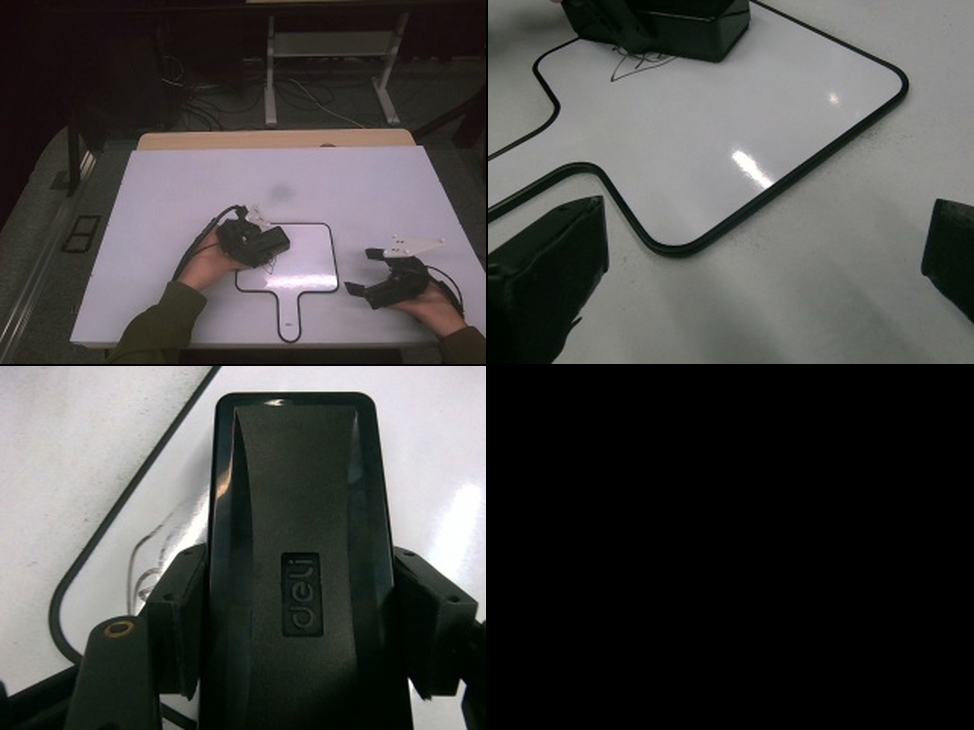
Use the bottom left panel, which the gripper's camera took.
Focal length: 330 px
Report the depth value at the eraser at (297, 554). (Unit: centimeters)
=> 7.8
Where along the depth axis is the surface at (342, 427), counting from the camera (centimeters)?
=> 8.8
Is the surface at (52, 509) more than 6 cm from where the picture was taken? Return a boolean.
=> true
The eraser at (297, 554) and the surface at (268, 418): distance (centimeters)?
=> 4.0
